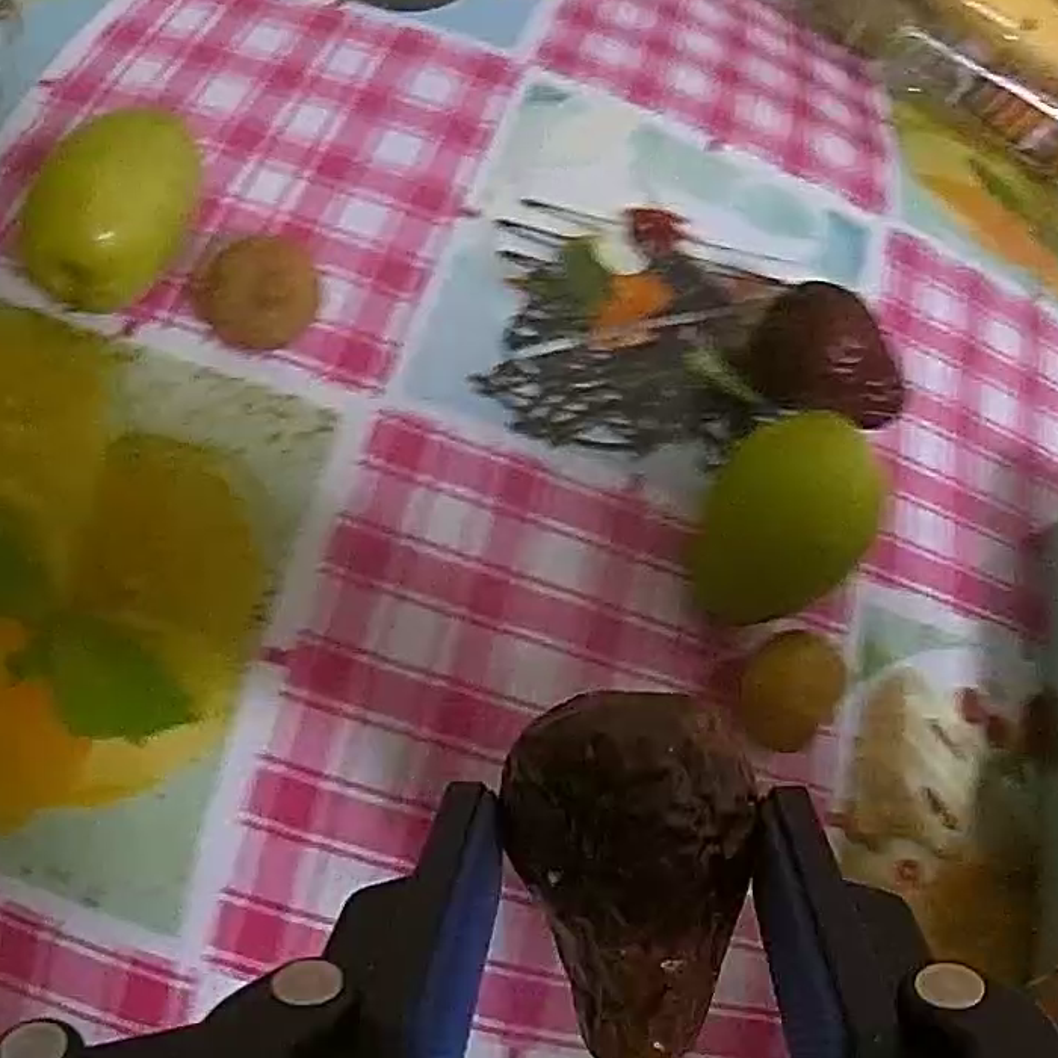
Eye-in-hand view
* **true width of the green fruit at (797, 499) (centimetres):** 3.5
* **true length of the green fruit at (797, 499) (centimetres):** 5.2
